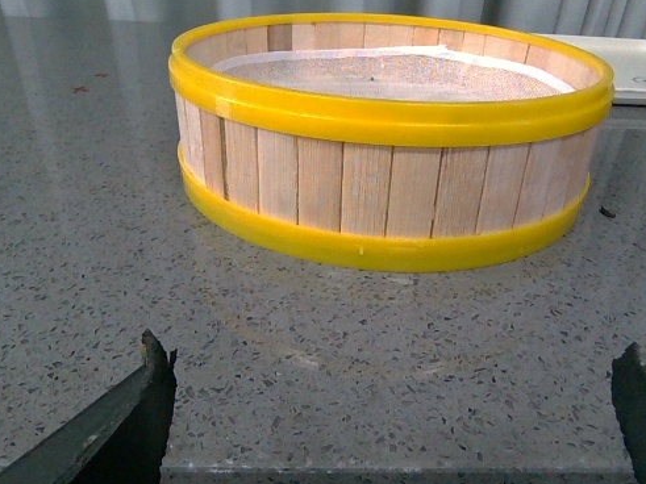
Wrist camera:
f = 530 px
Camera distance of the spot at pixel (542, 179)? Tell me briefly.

The distance between the lens and the spot at pixel (542, 179) is 20.7 cm.

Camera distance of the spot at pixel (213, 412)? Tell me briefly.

The distance between the lens and the spot at pixel (213, 412) is 14.8 cm.

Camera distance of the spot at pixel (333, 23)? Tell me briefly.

The distance between the lens and the spot at pixel (333, 23) is 36.2 cm.

